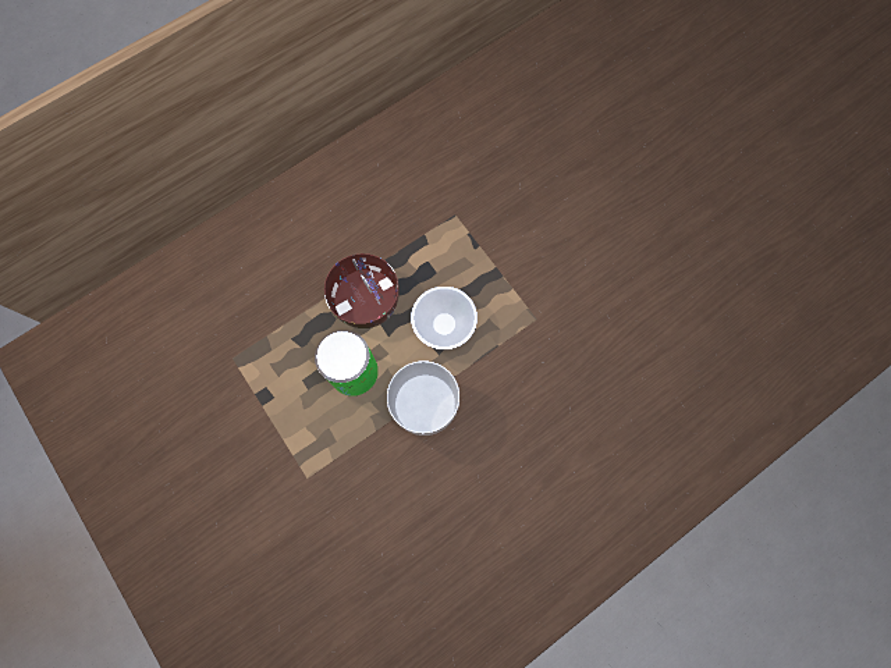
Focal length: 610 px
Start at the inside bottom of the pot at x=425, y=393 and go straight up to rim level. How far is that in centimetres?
6.8
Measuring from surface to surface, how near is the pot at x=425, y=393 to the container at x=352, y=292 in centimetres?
8.7
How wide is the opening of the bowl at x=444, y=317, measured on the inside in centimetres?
9.0
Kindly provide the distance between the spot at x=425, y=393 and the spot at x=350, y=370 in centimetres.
14.4
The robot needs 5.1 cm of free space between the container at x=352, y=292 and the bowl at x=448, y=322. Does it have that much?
no
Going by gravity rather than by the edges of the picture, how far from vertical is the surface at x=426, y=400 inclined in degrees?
90
